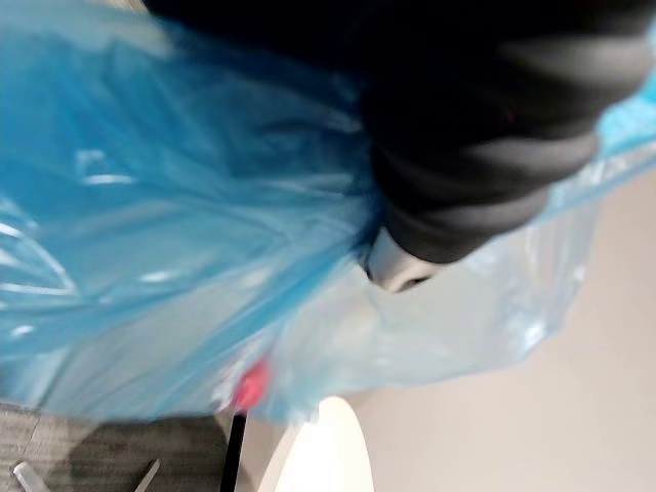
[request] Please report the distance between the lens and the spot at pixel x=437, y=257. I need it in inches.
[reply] 3.6in
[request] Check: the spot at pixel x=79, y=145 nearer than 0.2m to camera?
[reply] Yep
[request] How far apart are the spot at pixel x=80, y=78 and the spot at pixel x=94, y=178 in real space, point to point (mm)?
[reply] 39mm
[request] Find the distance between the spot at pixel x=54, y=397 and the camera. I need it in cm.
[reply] 10.2cm
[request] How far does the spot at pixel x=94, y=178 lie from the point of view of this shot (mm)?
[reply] 113mm
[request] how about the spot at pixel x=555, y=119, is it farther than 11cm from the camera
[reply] Nope
